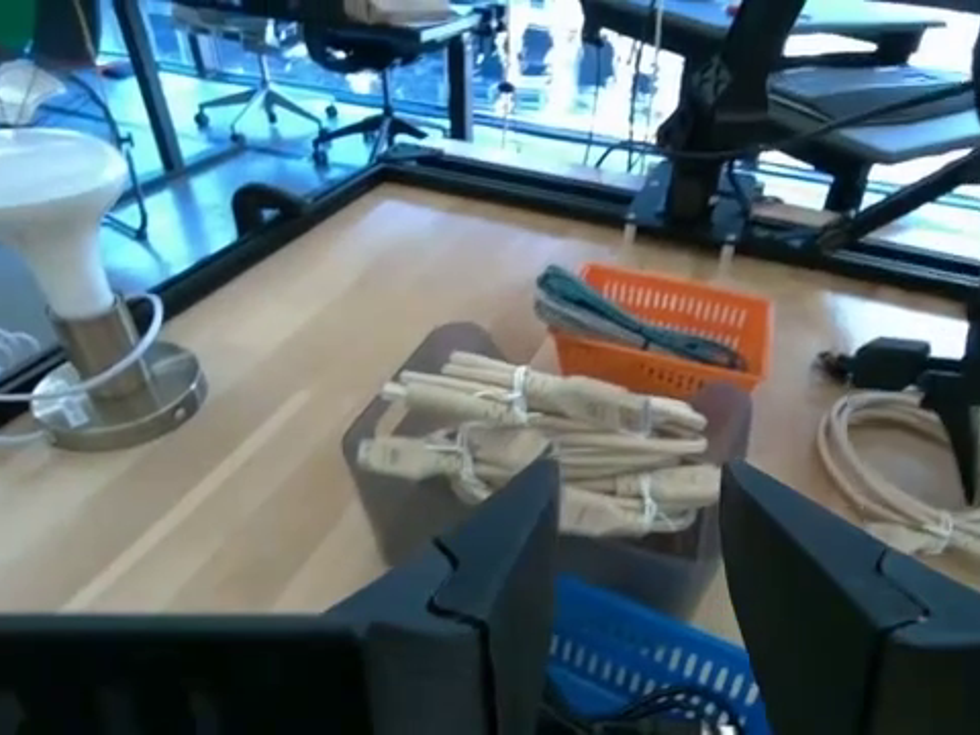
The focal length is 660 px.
how far do the fingers have to go forward to get to the white lamp at (27, 182)
In cm, please. Answer in JSON. -> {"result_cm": 25.0}
Quick check: fingertips to the orange plastic basket at (721, 315), along the approach axis, how far (cm)? Answer in JSON. -> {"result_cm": 41.3}
Which way to the white lamp at (27, 182) from the tool tip, left or right? Answer in JSON. -> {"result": "left"}
By how much, and which way, is the orange plastic basket at (721, 315) off to the side of the gripper (cm)? Answer in JSON. Count right as positive. -> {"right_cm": 10.4}
